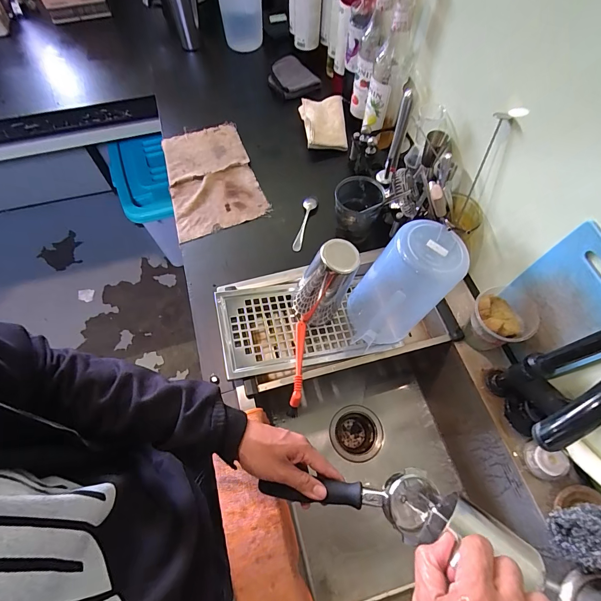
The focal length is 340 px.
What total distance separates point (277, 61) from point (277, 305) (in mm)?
717

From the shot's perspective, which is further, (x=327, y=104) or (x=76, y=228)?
(x=76, y=228)

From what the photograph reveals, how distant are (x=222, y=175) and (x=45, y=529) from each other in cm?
67.3

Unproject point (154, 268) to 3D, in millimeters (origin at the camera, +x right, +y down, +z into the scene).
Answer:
(-723, -160, 1694)

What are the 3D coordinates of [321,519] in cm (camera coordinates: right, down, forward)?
(4.0, 41.0, 63.8)

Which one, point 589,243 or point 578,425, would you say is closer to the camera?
point 578,425

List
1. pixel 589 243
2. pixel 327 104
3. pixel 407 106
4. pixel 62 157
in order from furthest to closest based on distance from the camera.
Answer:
pixel 62 157, pixel 327 104, pixel 407 106, pixel 589 243

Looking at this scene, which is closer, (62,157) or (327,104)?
(327,104)

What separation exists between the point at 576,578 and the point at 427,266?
0.44 metres

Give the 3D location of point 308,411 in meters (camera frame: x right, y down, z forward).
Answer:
(0.016, 0.238, 0.730)

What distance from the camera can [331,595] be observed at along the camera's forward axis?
593mm

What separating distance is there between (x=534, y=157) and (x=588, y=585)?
562 mm

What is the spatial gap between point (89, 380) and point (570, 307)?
596mm

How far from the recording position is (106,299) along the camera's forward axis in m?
1.59

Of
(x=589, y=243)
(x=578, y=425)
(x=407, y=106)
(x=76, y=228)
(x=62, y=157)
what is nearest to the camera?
(x=578, y=425)

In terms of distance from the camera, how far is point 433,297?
0.51 meters

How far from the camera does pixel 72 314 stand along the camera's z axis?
1539 millimetres

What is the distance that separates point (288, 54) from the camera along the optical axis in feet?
3.05

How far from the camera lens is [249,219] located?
70.3 cm

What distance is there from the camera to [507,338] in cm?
49.4

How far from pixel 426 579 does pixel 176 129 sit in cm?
102.0

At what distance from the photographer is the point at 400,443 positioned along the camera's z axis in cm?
72.8

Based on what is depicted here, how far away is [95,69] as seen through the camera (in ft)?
3.02
